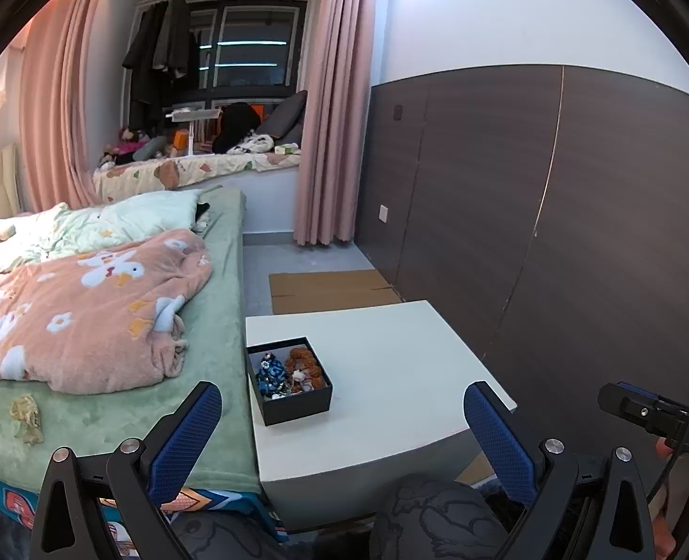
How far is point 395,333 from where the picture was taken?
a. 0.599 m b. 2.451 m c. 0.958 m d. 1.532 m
a. 0.599 m
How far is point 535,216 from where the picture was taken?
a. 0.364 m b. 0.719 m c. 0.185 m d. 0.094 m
b. 0.719 m
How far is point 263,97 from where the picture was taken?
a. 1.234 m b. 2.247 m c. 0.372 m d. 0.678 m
b. 2.247 m
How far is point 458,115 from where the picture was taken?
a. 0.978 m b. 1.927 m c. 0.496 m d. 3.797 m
a. 0.978 m
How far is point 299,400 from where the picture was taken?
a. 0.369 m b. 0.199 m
a. 0.369 m
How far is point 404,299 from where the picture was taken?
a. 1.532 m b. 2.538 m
a. 1.532 m
